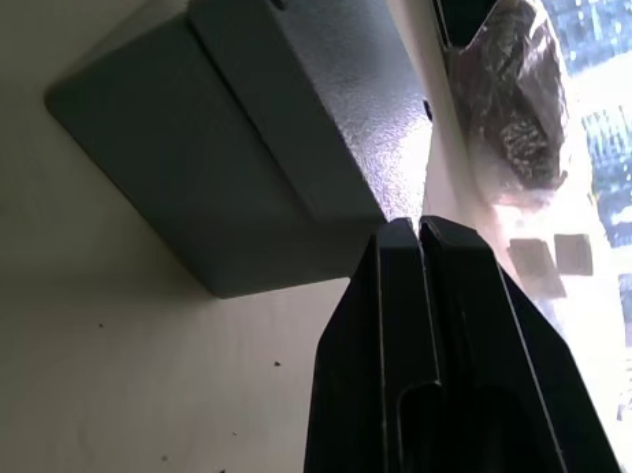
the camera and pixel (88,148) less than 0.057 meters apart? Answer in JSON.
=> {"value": false}
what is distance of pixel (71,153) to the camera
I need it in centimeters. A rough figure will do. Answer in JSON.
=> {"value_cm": 11}
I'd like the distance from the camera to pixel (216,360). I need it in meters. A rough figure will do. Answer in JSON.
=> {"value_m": 0.14}
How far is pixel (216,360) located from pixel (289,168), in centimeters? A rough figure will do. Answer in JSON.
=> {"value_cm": 6}
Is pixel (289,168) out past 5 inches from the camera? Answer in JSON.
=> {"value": false}
